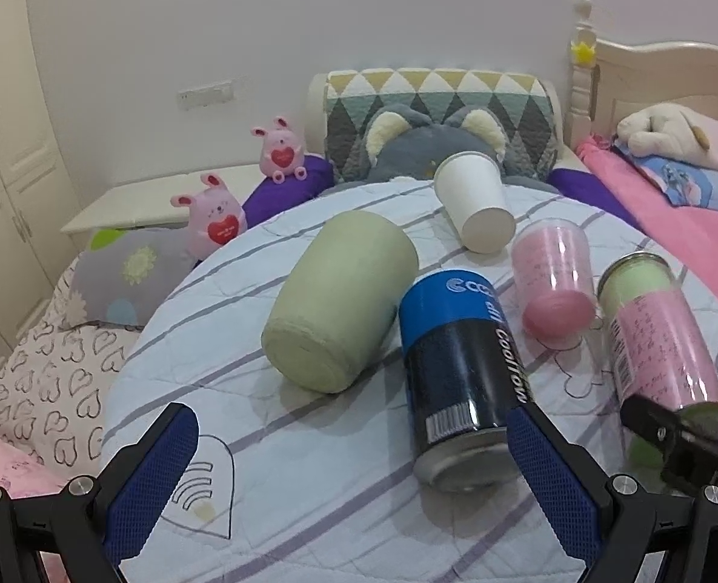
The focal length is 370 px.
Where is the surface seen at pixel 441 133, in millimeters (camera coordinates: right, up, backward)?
(203, 387, -841)

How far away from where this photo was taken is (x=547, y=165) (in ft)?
2.963

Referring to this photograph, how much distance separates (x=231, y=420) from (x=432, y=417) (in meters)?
0.125

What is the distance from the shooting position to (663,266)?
0.201 m

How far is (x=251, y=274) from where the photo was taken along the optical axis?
0.328m

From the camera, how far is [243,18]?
3.120 ft

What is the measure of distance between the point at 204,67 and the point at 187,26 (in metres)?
0.182

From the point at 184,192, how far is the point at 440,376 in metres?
1.288

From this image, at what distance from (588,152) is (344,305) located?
1.138m

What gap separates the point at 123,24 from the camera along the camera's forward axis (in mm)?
943

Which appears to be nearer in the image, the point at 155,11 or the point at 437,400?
the point at 437,400

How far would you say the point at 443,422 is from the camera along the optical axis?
14.7 cm

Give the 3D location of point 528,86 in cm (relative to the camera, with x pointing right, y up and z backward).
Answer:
(50.1, 60.1, -89.6)

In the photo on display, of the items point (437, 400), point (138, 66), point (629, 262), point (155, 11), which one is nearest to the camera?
point (437, 400)

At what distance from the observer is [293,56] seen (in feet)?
3.394

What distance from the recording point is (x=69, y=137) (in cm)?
128.4

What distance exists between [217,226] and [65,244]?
1.540 m

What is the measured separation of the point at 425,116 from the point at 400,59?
31.1 centimetres

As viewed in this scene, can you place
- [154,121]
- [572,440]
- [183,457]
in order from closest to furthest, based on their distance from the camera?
[183,457] < [572,440] < [154,121]

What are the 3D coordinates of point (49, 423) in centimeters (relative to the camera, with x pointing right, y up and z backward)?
(-78.8, -33.4, -66.4)

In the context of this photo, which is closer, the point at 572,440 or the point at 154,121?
the point at 572,440

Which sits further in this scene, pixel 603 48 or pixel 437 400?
pixel 603 48

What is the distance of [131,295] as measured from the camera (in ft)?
2.963
